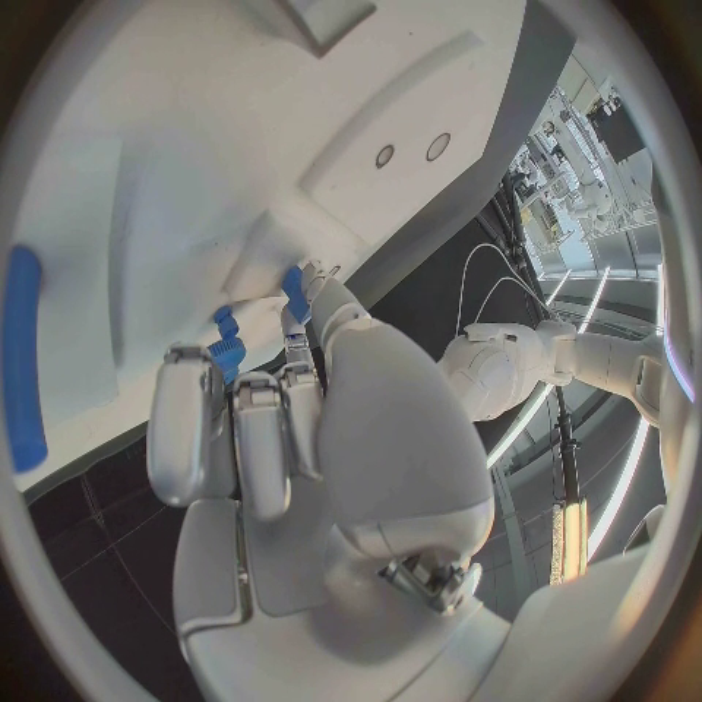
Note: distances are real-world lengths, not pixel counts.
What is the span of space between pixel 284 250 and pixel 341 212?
0.130 ft

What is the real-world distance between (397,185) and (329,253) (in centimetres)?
6.6

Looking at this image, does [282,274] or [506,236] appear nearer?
[282,274]

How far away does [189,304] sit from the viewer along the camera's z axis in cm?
9.0

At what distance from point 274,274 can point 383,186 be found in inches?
3.38

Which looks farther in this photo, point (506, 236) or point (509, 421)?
point (509, 421)

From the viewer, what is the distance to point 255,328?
18.5 cm

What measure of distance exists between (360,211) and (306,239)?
1.59 inches

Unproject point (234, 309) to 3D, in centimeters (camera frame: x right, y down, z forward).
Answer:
(-8.1, -2.5, 13.1)

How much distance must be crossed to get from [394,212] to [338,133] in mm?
100

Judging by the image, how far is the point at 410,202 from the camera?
154 millimetres

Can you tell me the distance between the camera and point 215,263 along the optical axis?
3.31 inches

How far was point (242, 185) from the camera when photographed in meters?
0.061

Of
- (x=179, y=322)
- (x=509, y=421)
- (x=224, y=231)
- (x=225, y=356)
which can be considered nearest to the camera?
(x=224, y=231)

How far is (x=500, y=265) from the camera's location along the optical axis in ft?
1.668

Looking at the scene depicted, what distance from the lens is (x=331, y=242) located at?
0.453 feet

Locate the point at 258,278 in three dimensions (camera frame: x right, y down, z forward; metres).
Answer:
(-0.053, -0.036, 0.111)

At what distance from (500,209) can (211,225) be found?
81.0 centimetres

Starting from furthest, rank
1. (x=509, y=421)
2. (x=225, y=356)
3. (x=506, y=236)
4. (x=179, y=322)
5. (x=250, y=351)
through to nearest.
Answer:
1. (x=509, y=421)
2. (x=506, y=236)
3. (x=250, y=351)
4. (x=225, y=356)
5. (x=179, y=322)

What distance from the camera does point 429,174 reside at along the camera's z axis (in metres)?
0.128

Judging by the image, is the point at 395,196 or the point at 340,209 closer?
the point at 340,209

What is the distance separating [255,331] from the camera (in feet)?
0.627

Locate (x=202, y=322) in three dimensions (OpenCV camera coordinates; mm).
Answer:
(-96, -15, 112)
